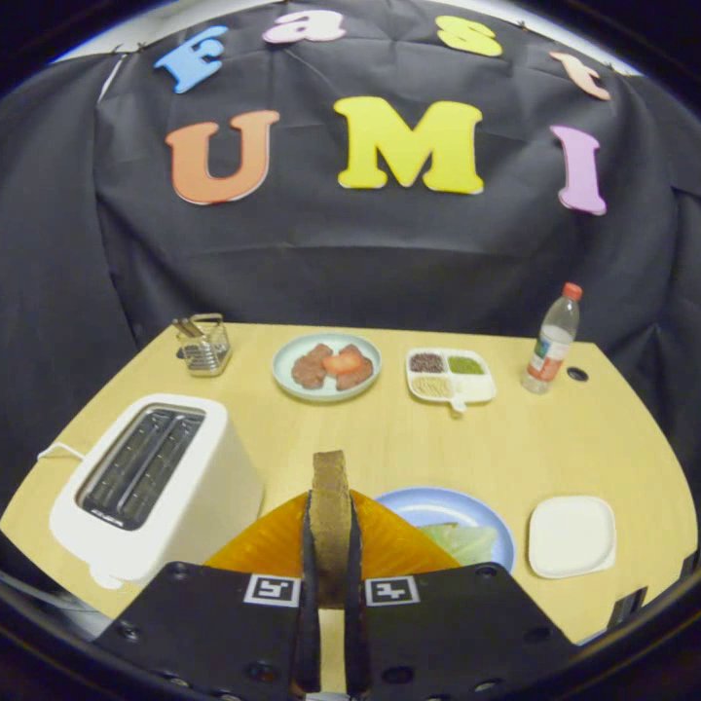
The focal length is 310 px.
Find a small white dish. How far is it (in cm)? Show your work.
Pixel: (298, 347)
Endpoints: (273, 367), (381, 367)
Span in pixels = 381 - 273 = 108 px
True span ≈ 20.3 cm
Depth = focal length × true span / span in pixels = 310 × 20.3 / 108 = 58.3 cm
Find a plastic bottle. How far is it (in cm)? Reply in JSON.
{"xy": [557, 332], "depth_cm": 43.7}
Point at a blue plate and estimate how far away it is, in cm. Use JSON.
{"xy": [427, 504], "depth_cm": 32.0}
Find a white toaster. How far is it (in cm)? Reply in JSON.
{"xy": [160, 499], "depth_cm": 16.9}
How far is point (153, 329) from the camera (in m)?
0.897
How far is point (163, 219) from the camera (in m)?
0.699
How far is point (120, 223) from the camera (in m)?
0.681
